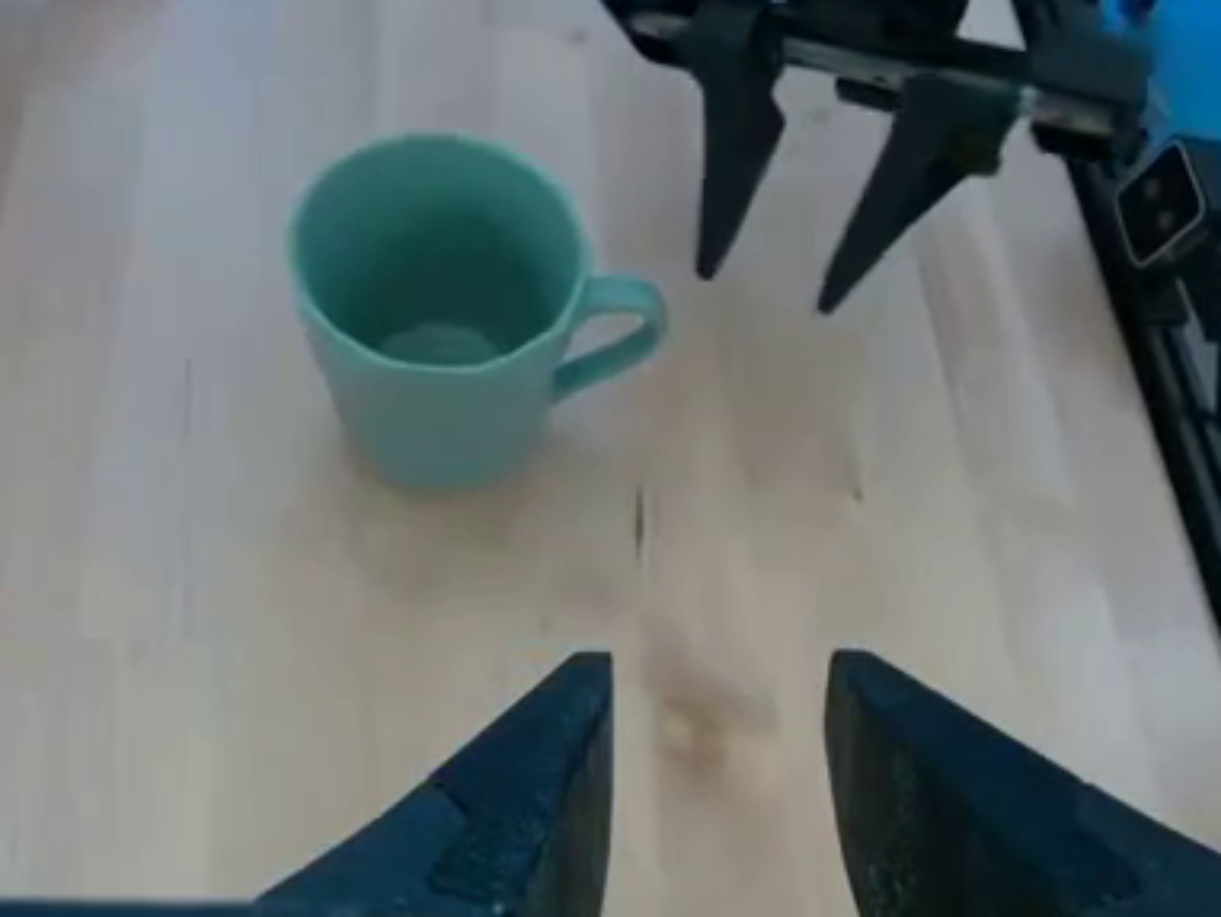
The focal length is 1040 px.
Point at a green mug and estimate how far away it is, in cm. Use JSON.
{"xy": [452, 292], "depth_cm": 38.5}
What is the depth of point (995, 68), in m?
0.318
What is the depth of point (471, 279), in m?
0.379
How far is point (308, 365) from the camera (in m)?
0.388
